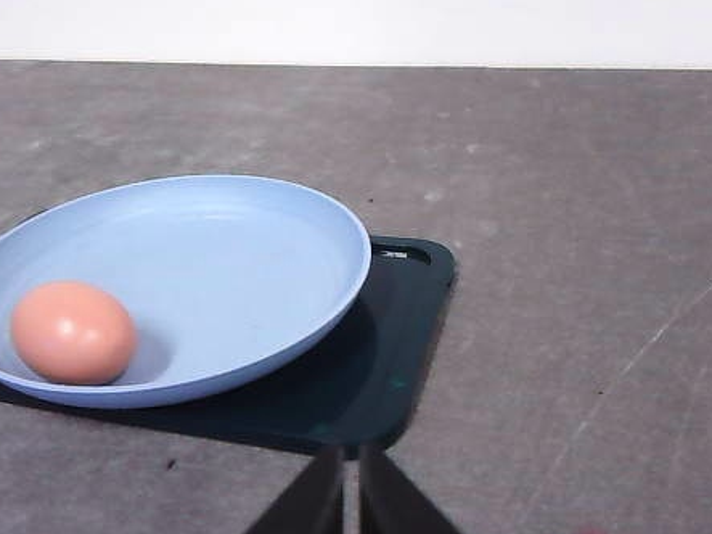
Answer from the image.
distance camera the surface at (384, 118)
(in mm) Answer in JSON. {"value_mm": 608}
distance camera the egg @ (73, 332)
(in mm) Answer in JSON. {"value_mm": 295}
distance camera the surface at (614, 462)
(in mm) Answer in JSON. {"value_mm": 277}
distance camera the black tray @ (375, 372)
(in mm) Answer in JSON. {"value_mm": 320}
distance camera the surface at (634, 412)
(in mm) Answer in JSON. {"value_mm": 299}
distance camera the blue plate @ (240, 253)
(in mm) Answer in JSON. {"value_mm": 408}
